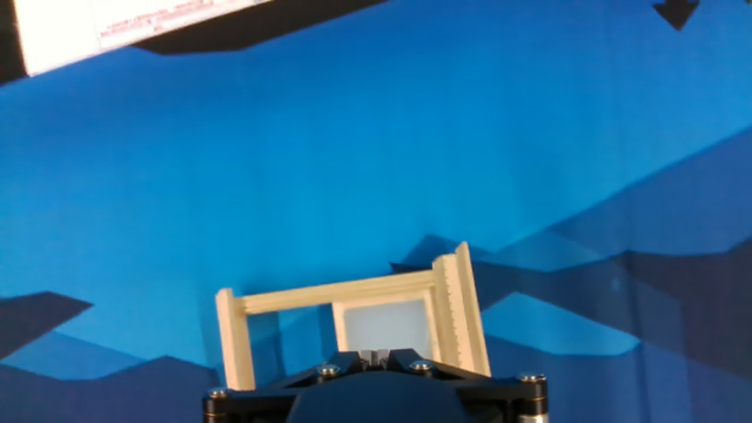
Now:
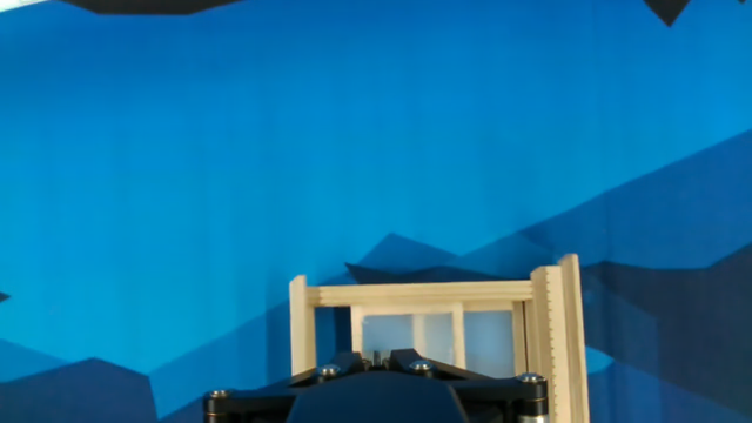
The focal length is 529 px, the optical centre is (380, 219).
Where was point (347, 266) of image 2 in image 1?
[391, 265]
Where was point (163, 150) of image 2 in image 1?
[222, 167]
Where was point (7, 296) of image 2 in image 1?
[90, 304]
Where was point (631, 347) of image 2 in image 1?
[656, 329]
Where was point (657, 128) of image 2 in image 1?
[671, 126]
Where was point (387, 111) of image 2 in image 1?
[420, 122]
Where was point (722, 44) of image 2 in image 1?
[728, 45]
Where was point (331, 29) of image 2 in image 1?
[367, 51]
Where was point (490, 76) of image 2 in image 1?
[513, 86]
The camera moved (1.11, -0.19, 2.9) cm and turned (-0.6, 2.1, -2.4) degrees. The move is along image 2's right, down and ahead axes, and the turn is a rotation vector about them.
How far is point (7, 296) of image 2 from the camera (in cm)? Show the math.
In image 1: (90, 304)
Lens distortion: small
Corrected for the turn = (90, 304) rotated by (0.6, -2.1, 2.4) degrees = (61, 287)
Shift in x = 61 − 7 = 54 px
Pixels from centre = 61 − 380 = -319 px
Depth = (focal length × move right − pixels from centre × move ahead) / shift = (529 × 1.11 − (-319) × 2.9) / 54 = (587.19 − (-925.1)) / 54 = 1512.29 / 54 = 28.0 cm
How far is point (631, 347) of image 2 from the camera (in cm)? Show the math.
In image 1: (656, 329)
Lens distortion: small
Corrected for the turn = (656, 329) rotated by (0.6, -2.1, 2.4) degrees = (627, 332)
Shift in y = 332 − 347 = -15 px
Pixels from centre = 332 − 219 = 113 px
Depth = (focal length × move down − pixels from centre × move ahead) / shift = (529 × (-0.19) − 113 × 2.9) / (-15) = (-100.51 − 327.7) / (-15) = -428.21 / (-15) = 28.5 cm
